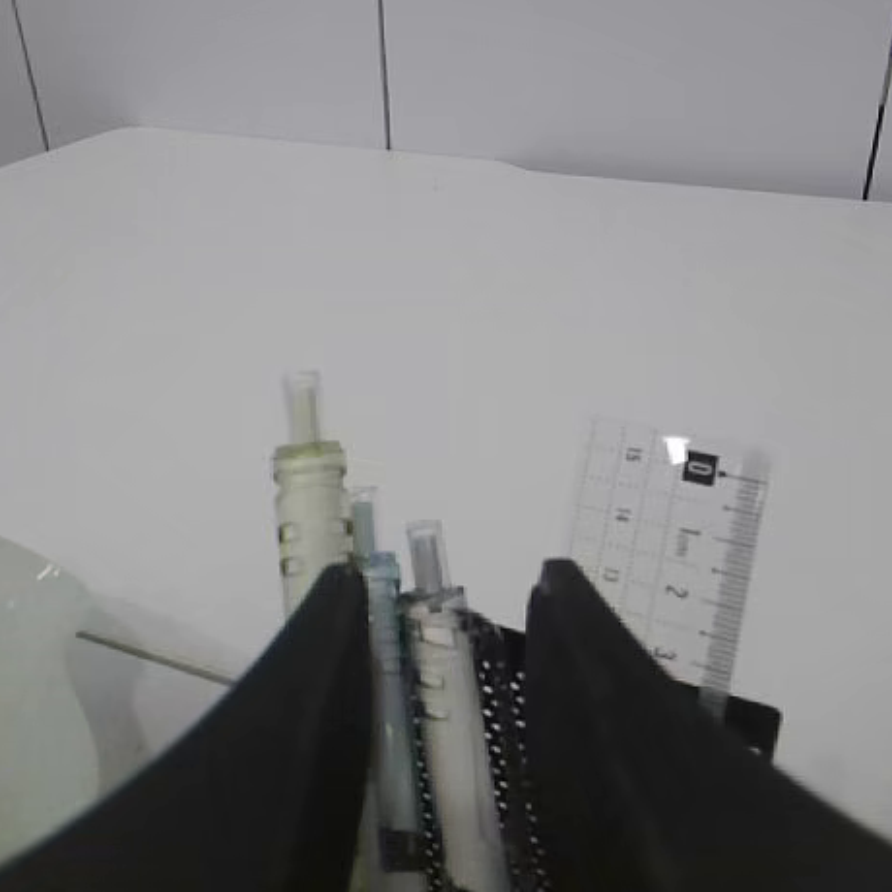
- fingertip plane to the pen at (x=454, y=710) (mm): 18
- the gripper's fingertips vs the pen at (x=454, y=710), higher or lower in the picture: higher
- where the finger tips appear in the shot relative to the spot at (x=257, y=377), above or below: below
